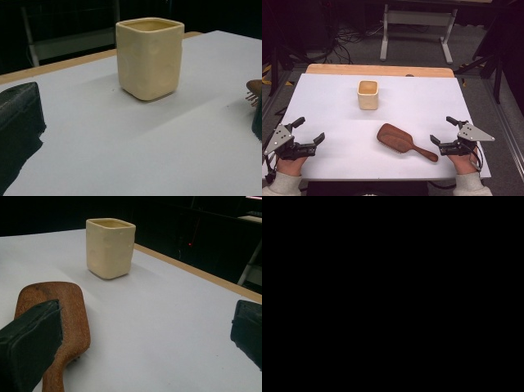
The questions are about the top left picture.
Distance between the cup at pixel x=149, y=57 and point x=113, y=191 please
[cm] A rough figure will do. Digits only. 17
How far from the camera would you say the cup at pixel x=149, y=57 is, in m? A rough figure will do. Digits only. 0.29
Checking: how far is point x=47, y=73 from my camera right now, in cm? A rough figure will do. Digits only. 44
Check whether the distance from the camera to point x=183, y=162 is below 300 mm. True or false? true
